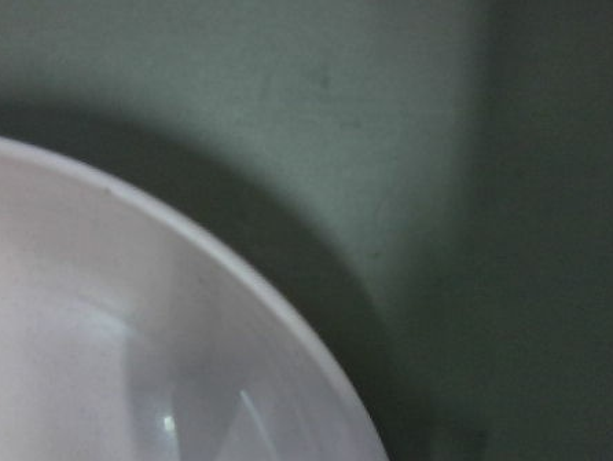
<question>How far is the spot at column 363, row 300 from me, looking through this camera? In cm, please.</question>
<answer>14.6 cm.</answer>
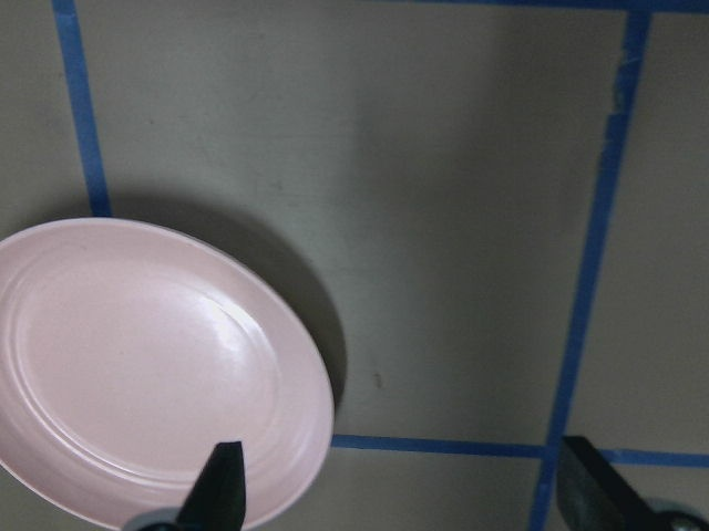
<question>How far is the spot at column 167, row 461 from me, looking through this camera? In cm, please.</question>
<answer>31.2 cm.</answer>
